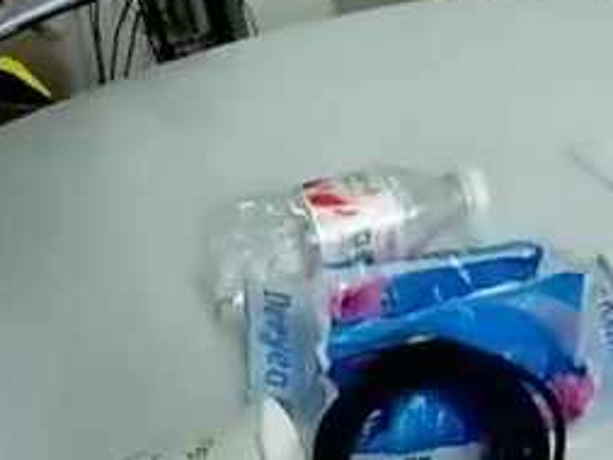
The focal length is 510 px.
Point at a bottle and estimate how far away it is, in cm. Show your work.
Location: (367, 214)
Edges: (333, 178), (357, 261)
Apparent size = sqrt((357 - 333)^2 + (261 - 178)^2) = 86 px
Physical size ≈ 5.0 cm
Distance = focal length * physical size / apparent size = 510 * 5.0 / 86 = 29.7 cm
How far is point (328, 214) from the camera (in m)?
0.273
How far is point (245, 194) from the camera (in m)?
0.393
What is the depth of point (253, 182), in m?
0.404
